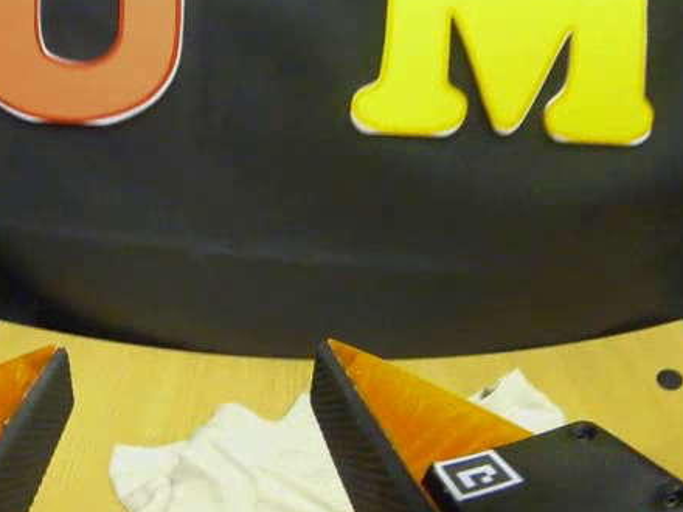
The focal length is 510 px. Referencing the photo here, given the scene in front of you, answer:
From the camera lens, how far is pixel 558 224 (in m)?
0.642

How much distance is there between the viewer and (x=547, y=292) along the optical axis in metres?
0.692

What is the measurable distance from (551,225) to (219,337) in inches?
18.75

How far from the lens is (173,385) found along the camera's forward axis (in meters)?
0.574

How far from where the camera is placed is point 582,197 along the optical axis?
2.068ft

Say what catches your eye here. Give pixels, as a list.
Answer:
- garment (238,501)

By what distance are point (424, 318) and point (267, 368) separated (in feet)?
0.710

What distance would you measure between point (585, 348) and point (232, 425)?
575 mm

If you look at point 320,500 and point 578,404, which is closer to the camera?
point 320,500

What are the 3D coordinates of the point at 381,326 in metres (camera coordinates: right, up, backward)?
(0.056, -0.107, -0.660)

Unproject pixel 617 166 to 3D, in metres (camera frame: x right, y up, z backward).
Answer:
(0.393, 0.111, -0.611)

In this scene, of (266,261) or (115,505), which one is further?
(266,261)

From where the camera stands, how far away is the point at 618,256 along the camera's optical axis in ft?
2.246

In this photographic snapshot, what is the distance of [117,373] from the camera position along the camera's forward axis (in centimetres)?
57.2

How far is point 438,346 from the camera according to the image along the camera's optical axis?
688 millimetres

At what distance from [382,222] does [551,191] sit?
0.774 ft

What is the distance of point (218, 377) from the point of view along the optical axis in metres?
0.602
